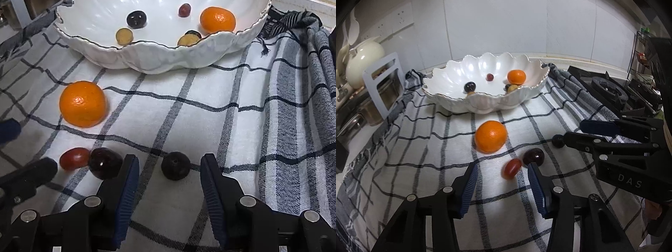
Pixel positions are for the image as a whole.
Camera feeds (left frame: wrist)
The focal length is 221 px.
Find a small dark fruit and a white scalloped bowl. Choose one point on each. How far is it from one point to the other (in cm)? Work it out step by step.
Small dark fruit: at (175, 166), depth ≈ 15.7 cm
White scalloped bowl: at (152, 63), depth ≈ 19.1 cm
Offset across the image ≈ 8.3 cm
Depth offset = 19.1 - 15.7 = 3.4 cm
Distance = √(offset across the image² + depth offset²) = √(8.3² + 3.4²) = 9.0 cm
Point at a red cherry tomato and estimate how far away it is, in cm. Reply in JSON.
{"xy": [74, 158], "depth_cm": 16.5}
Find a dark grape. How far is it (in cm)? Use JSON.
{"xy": [104, 162], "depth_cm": 15.3}
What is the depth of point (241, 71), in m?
0.228
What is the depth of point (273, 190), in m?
0.132
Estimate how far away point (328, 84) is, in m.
0.162
